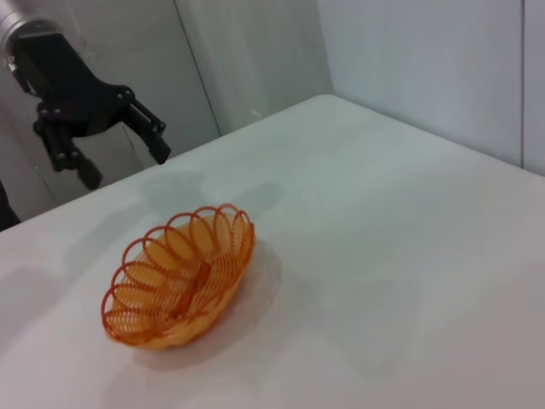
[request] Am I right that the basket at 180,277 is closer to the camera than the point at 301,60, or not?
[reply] yep
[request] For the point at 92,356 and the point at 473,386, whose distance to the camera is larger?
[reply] the point at 92,356
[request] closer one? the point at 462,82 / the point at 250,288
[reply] the point at 250,288
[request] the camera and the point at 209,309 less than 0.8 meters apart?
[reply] yep
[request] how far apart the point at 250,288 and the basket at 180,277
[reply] approximately 0.073 meters
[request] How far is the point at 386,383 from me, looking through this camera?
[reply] approximately 0.402 meters
